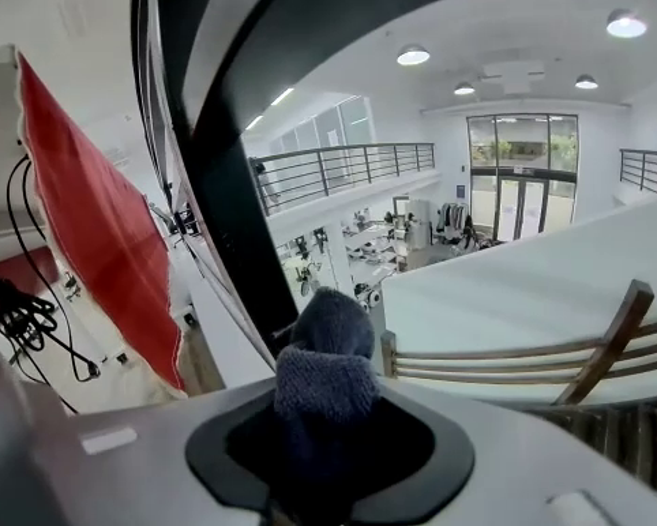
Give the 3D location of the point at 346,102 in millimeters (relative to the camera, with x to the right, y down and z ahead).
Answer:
(437, -4147, 4597)

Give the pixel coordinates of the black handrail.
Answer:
(326, 172)

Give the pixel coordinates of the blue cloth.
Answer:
(330, 326)

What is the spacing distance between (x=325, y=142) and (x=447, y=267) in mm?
5622

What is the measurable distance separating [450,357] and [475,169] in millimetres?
6711

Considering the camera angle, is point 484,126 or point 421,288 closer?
point 421,288

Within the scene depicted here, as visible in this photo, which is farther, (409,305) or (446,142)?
(446,142)

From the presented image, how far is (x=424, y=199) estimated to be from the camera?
730.1cm

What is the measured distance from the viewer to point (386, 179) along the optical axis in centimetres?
503.3

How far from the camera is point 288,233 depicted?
124.50 inches

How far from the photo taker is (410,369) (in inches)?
95.26

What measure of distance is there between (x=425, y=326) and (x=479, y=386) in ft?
2.917

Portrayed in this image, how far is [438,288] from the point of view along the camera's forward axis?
1.703 meters

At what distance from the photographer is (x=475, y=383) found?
5.468 ft

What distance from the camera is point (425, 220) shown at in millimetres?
7469

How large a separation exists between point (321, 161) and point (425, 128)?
5.060 metres

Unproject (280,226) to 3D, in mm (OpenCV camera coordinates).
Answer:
(-719, -540, 3013)

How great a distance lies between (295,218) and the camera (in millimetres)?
3147

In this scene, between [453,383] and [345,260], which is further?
[345,260]
